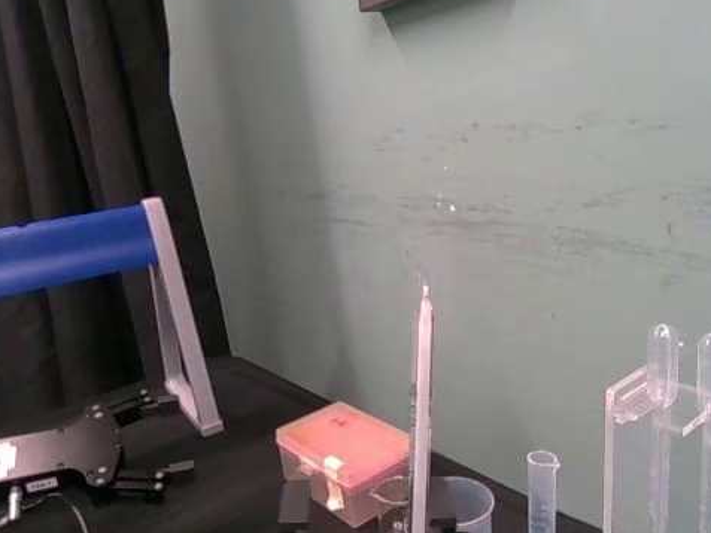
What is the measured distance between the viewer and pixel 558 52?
68.2 cm

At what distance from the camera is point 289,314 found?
131.6 centimetres

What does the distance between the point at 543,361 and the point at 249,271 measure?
810mm

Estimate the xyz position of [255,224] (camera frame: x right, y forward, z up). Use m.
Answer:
(-0.228, 1.336, 0.096)

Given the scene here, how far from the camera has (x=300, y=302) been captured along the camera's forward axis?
1267 millimetres

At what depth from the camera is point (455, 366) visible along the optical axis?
3.074 ft

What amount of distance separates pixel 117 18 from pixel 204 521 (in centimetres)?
78.9

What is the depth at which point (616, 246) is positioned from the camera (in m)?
0.679

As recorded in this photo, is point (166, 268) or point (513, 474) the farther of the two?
point (513, 474)

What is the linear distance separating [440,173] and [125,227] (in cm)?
44.4

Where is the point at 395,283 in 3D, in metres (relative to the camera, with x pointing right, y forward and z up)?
(0.067, 1.002, -0.030)

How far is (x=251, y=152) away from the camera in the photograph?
1.269 meters

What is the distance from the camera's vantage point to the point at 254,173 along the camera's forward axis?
1.285m

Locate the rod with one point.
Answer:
(418,450)

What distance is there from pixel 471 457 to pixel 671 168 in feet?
1.815

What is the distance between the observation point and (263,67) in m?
1.156

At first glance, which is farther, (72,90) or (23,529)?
(72,90)

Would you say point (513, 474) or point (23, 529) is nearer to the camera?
point (23, 529)
